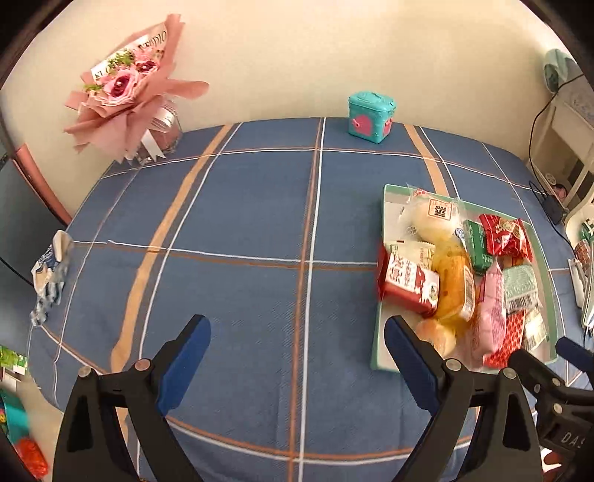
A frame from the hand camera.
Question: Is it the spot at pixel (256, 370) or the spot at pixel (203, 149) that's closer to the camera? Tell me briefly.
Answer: That would be the spot at pixel (256, 370).

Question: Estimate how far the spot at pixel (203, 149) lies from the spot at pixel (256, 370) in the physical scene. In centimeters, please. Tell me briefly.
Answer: The distance is about 43.8 centimetres.

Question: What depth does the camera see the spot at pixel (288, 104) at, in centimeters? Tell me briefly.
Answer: About 46.9 centimetres from the camera.

